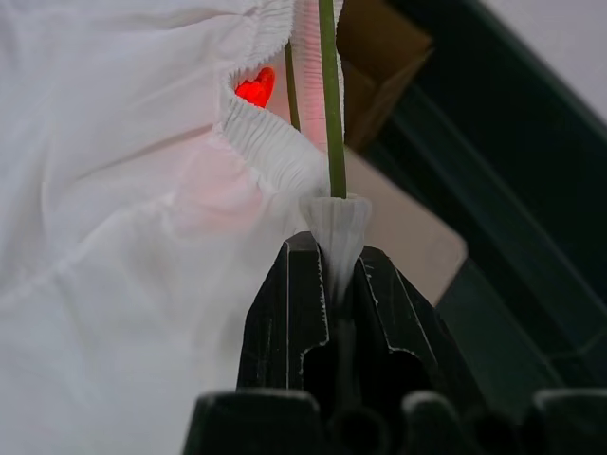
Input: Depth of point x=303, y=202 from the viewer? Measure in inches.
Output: 3.3 in
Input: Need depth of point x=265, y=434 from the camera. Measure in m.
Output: 0.047 m
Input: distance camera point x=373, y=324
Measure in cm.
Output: 6.4 cm
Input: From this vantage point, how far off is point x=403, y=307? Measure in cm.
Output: 6.6 cm
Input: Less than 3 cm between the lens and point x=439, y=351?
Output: nope
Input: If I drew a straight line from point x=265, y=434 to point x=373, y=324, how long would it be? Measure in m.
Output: 0.026 m
